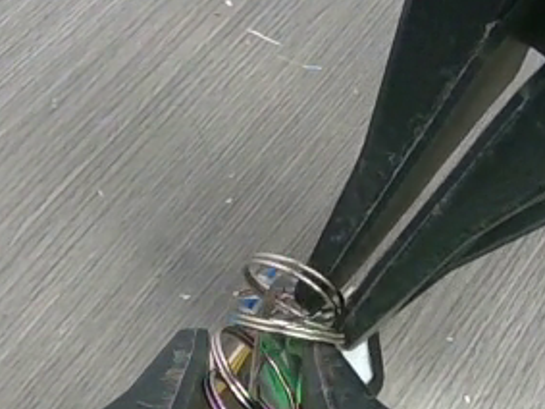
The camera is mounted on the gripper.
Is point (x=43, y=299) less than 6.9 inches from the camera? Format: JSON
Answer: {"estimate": false}
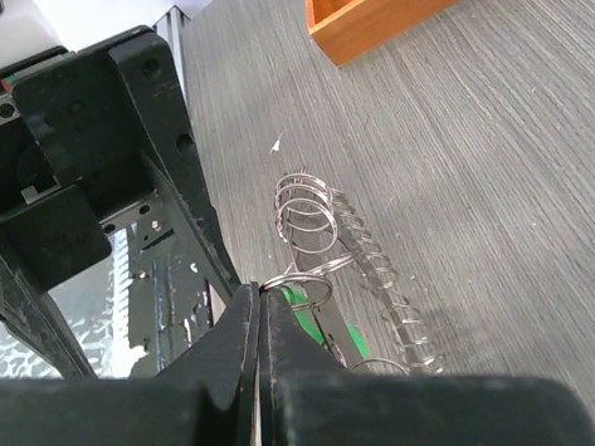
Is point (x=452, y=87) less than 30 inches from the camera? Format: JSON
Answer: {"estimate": true}
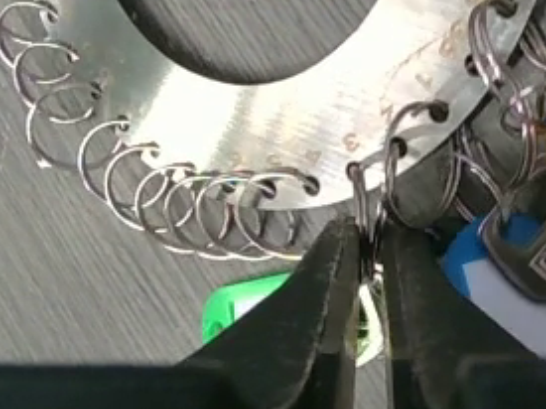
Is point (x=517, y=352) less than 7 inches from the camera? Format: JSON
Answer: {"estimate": true}
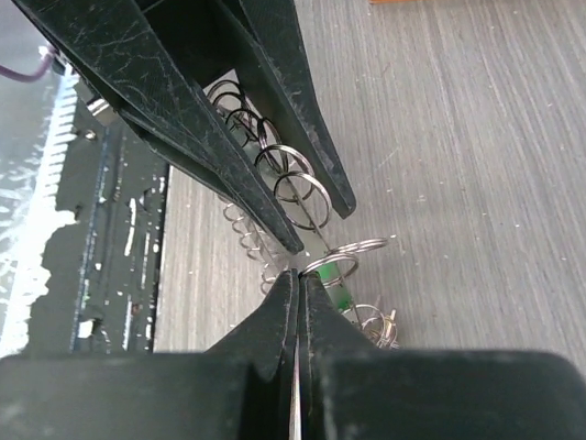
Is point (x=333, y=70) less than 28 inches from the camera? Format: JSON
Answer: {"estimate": true}
